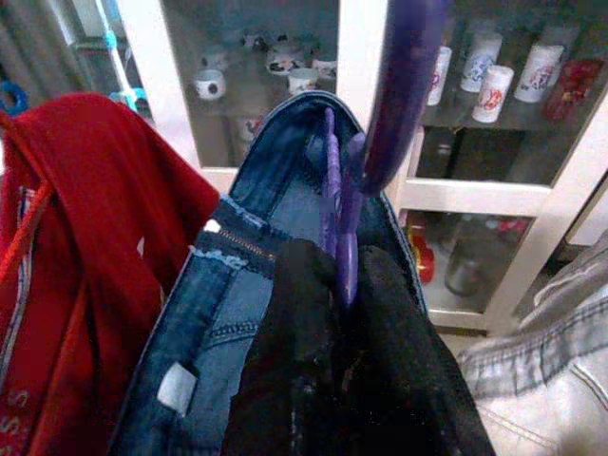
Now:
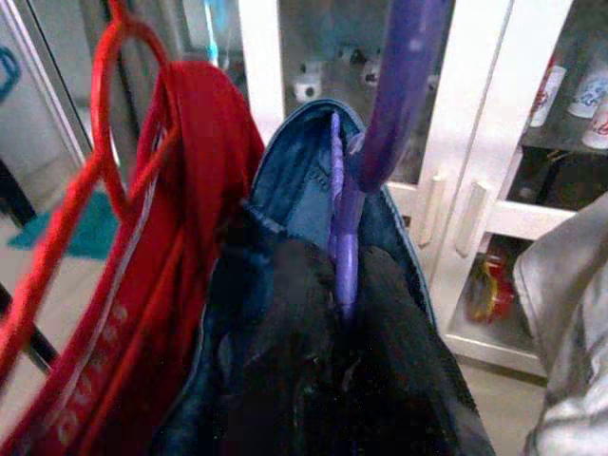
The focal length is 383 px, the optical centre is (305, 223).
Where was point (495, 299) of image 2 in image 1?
[419, 266]
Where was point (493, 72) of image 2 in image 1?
hidden
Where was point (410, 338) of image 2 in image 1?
on the gripper
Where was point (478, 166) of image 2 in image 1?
hidden
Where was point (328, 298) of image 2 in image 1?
on the gripper
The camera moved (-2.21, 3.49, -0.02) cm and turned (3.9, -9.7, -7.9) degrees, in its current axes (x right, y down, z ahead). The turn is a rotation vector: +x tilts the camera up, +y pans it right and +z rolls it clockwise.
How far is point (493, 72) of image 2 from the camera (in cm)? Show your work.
Same point in image 1: hidden, so can't triangulate
Depth by eye ≈ 48.2 cm
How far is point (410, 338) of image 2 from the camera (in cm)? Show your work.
Same point in image 1: it moves with the camera, so can't triangulate
Depth by eye ≈ 6.5 cm
